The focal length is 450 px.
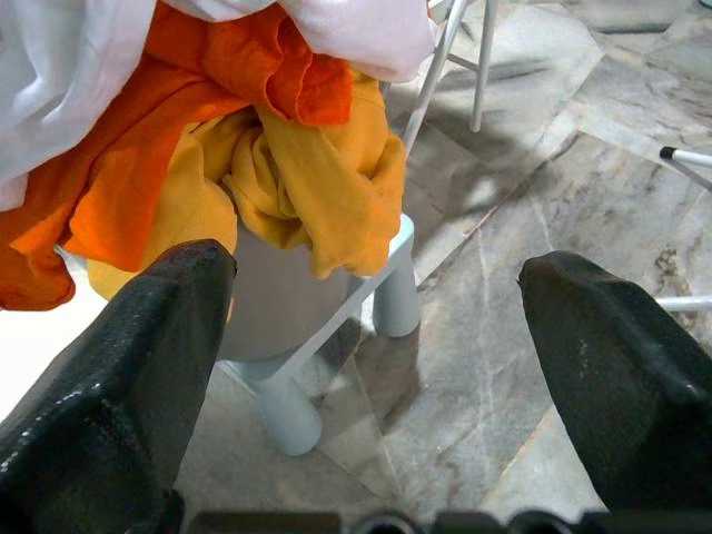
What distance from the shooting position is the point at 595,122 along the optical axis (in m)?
1.101

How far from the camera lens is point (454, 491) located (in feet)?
2.224

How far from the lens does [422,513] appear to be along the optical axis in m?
0.664

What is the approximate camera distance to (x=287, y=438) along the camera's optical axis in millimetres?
654

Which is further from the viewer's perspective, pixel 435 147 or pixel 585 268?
pixel 435 147

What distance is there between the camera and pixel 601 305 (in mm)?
72

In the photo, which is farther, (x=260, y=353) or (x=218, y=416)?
(x=218, y=416)

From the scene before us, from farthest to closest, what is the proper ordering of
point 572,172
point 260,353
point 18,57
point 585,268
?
point 572,172 → point 260,353 → point 18,57 → point 585,268

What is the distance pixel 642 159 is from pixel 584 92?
0.246 meters

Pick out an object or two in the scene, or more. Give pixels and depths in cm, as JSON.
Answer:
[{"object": "pale stool", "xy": [396, 300], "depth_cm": 72.0}]

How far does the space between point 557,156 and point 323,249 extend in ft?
3.223

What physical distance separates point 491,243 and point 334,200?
29.78 inches

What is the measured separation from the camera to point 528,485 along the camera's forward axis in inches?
26.68

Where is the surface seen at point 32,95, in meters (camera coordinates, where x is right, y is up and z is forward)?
(-0.122, 0.065, 0.171)

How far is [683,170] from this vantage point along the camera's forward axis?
101.2cm

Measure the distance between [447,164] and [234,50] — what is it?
0.884 metres

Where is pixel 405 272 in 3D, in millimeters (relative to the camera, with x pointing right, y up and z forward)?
(74, -9, 665)

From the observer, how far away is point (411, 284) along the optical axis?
0.704m
